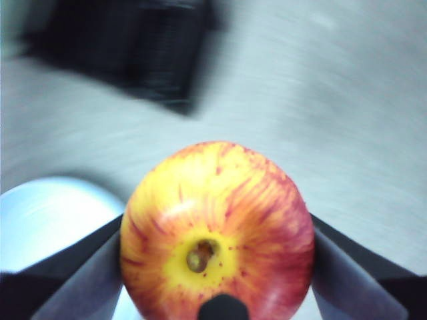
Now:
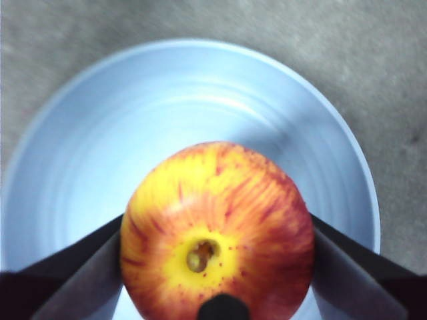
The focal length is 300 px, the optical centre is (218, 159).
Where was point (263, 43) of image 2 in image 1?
[90, 170]
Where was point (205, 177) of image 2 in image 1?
moved
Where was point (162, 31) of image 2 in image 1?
[33, 171]
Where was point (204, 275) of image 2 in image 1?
moved
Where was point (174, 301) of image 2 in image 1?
moved
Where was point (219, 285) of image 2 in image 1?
moved
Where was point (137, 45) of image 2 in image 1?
[21, 181]
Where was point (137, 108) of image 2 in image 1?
[27, 219]
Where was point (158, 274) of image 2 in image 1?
moved
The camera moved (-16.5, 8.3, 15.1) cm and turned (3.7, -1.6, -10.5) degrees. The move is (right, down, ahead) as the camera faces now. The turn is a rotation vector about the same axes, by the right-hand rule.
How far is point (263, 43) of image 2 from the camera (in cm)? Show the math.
In image 1: (90, 170)
Lens distortion: small
With the camera's turn undone = (90, 170) rotated by (-3.7, 1.6, 10.5) degrees = (98, 167)
Parallax in x = 98 - 263 = -165 px
Pixels from centre = 98 - 218 = -120 px
Depth = (focal length * move right - pixels from centre * move ahead) / parallax = (300 * (-16.5) - (-120) * 15.1) / (-165) = (-4950 - (-1812)) / (-165) = -3138 / (-165) = 19.0 cm
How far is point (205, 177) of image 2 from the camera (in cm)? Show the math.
In image 1: it moved, so can't triangulate
Depth by eye ≈ 8.9 cm
